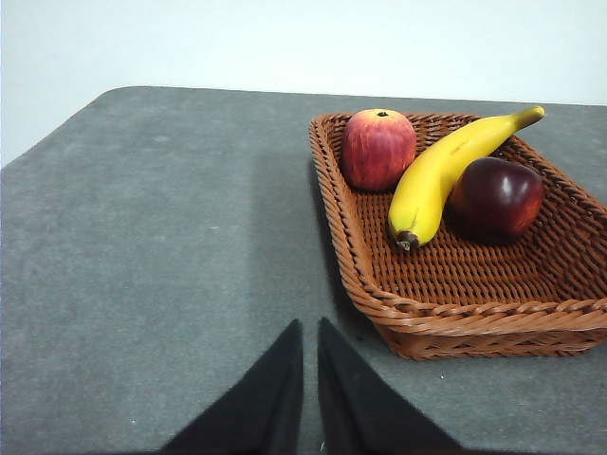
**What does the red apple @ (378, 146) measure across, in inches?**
Around 2.6 in across.

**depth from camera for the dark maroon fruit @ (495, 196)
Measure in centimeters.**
I'd say 31.9 cm.

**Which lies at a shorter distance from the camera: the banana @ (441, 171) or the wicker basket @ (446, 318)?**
Going with the wicker basket.

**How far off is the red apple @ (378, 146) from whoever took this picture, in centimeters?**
It's about 37.7 cm away.

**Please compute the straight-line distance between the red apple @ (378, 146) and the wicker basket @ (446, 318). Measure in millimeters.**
It comes to 202 mm.

